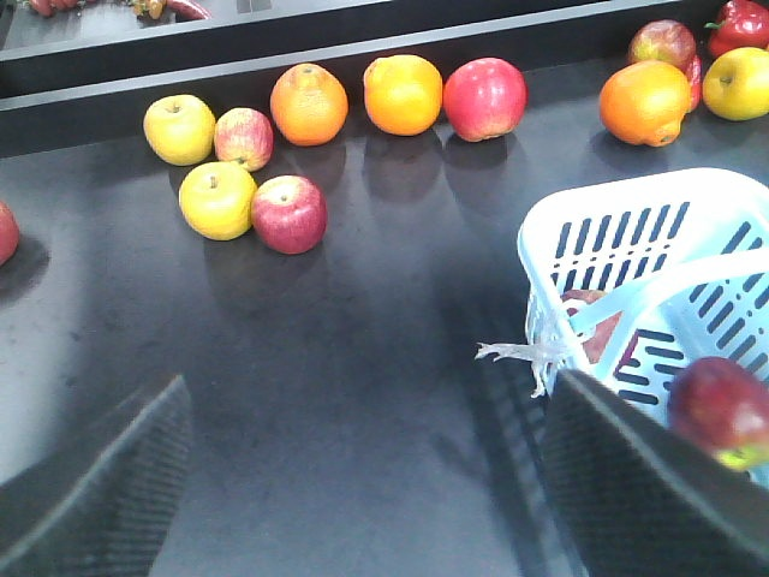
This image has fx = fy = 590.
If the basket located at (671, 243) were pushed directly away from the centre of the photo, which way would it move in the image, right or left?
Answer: Right.
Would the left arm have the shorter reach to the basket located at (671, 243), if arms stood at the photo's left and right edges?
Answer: No.
